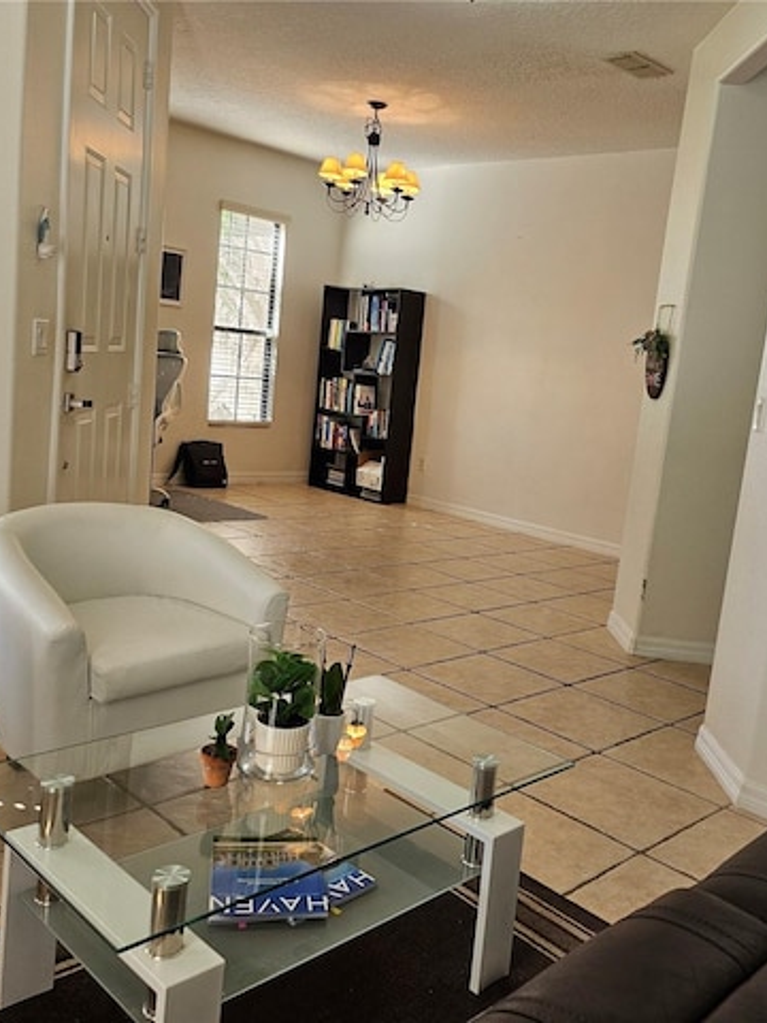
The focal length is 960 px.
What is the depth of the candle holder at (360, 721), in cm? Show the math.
Edge pixels: (364, 697), (354, 751)
Physical span ≈ 12.7 cm
Span in the image = √((364 − 354)² + (751 − 697)²) = 55 px
Depth = focal length × physical span ÷ span in the image = 960 × 12.7 ÷ 55 = 221.7 cm
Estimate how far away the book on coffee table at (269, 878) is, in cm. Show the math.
Edge pixels: (209, 882), (327, 882)
Physical span ≈ 20.6 cm
Span in the image = 327 − 209 = 118 px
Depth = focal length × physical span ÷ span in the image = 960 × 20.6 ÷ 118 = 167.6 cm
